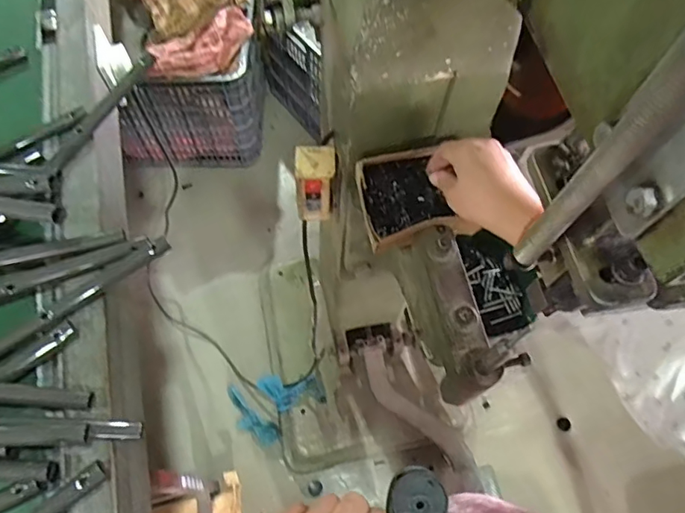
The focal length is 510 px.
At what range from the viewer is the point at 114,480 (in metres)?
0.48

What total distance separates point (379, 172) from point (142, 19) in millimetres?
1322

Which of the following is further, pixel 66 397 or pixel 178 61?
pixel 178 61

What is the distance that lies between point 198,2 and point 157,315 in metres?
0.87

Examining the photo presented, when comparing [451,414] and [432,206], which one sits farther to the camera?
[451,414]

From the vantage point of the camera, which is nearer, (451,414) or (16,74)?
(16,74)

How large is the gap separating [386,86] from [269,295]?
98.7 cm

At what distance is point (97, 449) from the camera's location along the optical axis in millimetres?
490

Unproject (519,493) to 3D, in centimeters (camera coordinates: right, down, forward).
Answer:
(43.3, 58.0, 123.7)

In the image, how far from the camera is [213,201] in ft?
5.58

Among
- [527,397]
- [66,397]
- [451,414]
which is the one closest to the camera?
[66,397]

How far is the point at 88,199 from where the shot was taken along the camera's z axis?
24.23 inches

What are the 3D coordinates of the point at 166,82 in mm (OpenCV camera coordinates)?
(-461, -457, 1329)

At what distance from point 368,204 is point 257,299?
0.98 m

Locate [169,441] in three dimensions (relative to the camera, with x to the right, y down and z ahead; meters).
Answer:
(-0.438, 0.468, 1.286)

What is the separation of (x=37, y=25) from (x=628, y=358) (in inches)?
34.23

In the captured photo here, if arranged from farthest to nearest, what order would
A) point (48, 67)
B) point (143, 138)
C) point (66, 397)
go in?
point (143, 138) → point (48, 67) → point (66, 397)

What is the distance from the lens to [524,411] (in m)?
1.37

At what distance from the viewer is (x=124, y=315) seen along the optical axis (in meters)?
0.62

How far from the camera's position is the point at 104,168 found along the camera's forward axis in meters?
0.66

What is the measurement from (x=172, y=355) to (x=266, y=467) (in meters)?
0.40

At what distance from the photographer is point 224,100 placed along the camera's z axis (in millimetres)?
1401

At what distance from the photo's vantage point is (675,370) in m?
0.32
